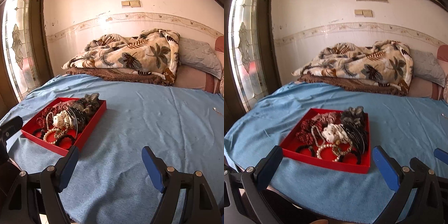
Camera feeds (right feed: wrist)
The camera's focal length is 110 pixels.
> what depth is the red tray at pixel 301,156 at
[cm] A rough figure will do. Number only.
23
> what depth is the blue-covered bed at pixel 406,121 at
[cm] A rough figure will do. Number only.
40
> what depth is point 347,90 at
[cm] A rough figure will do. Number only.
72
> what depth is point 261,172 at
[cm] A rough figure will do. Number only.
6
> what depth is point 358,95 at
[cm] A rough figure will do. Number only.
64
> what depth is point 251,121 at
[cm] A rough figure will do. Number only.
41
